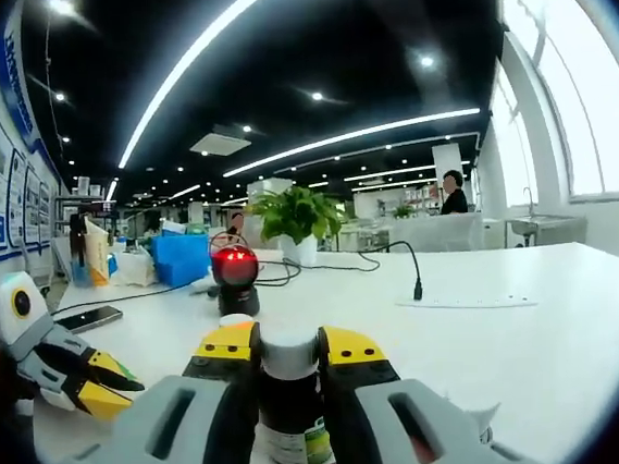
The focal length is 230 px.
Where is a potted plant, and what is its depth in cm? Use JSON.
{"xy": [299, 216], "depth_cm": 82.7}
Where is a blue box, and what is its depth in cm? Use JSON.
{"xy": [181, 256], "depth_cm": 59.0}
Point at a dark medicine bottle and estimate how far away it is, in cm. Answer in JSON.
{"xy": [289, 398], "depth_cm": 8.7}
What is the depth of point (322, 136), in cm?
426.4
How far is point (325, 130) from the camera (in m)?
4.059
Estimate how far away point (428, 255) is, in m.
0.790
